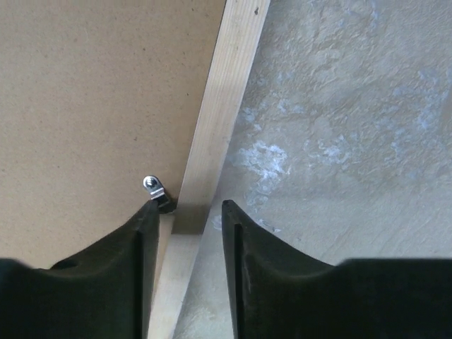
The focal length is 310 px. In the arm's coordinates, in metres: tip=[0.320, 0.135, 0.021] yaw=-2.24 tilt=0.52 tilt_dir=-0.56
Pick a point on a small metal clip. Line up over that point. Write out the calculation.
Small metal clip: at (151, 183)
Going straight down, the gripper lands at: (190, 206)
Gap right in the image ≈ -0.020 m
Gap up in the image ≈ 0.008 m
Image right, in the arm's axes = (cos(yaw), sin(yaw)) = (cos(-2.24), sin(-2.24)) = (-0.620, -0.784)
Image up, in the arm's axes = (-sin(yaw), cos(yaw)) = (0.784, -0.620)
Move = gap right × image right + gap up × image up = -0.020 × (-0.620, -0.784) + 0.008 × (0.784, -0.620) = (0.019, 0.011) m
Goal = tip + move = (0.320, 0.135) + (0.019, 0.011) = (0.339, 0.146) m
Length of the move = √(0.019² + 0.011²) = 0.022 m
Lined up before the move (within 0.02 m)? 0.022 ≥ 0.02, so no
